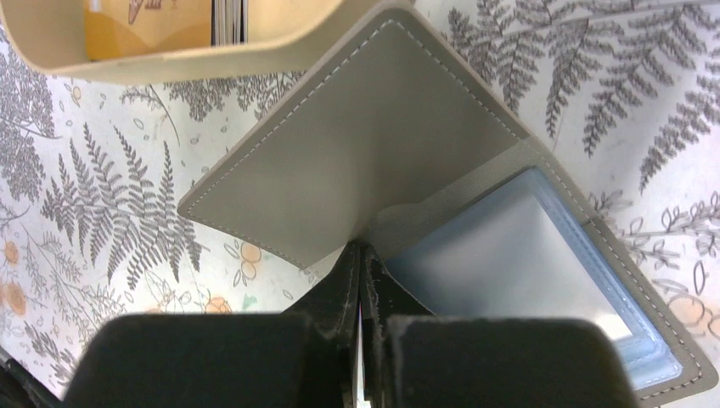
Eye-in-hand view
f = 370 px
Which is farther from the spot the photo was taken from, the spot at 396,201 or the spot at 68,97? The spot at 68,97
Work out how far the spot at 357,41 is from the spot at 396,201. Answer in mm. 60 mm
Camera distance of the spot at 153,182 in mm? 203 mm
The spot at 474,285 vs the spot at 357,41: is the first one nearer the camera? No
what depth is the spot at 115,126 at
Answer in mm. 210 mm
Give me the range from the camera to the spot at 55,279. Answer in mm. 263 mm
